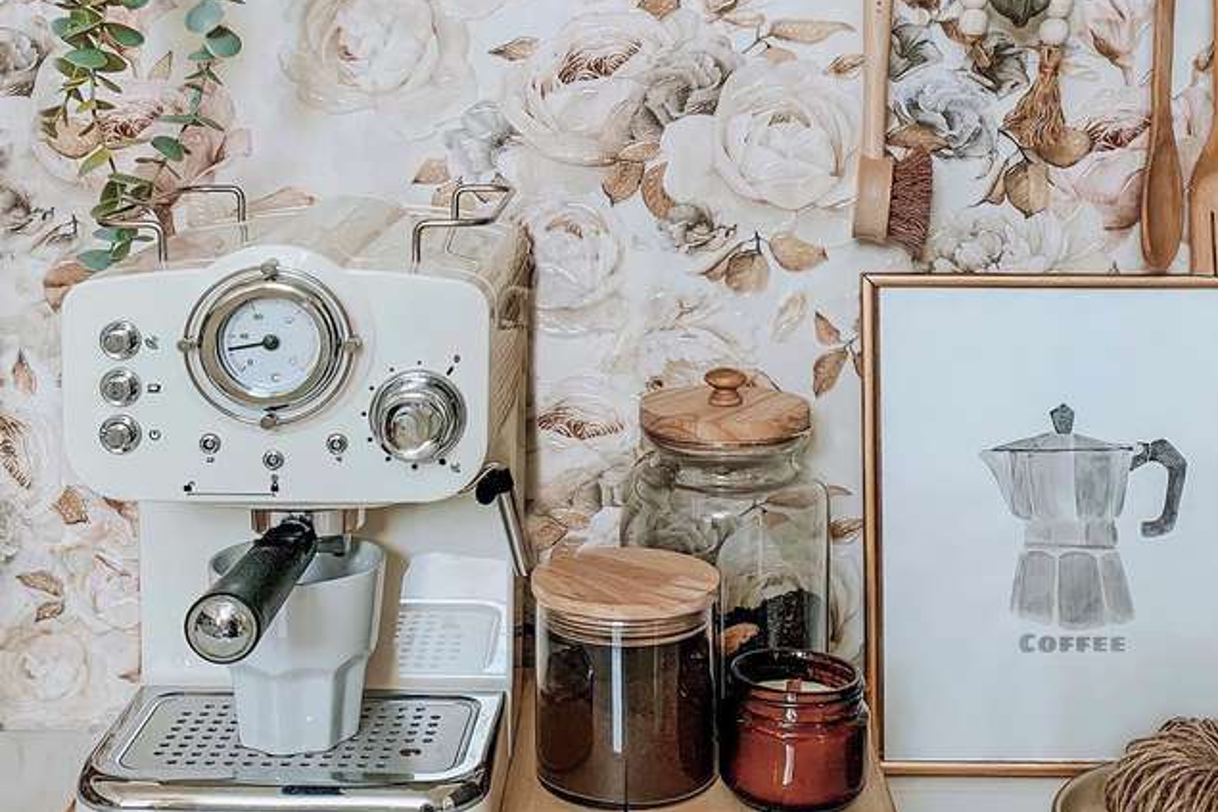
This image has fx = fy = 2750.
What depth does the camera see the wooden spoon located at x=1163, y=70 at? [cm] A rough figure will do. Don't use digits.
One hundred sixty-two centimetres.
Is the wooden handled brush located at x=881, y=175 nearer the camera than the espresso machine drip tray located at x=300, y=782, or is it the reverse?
The espresso machine drip tray.
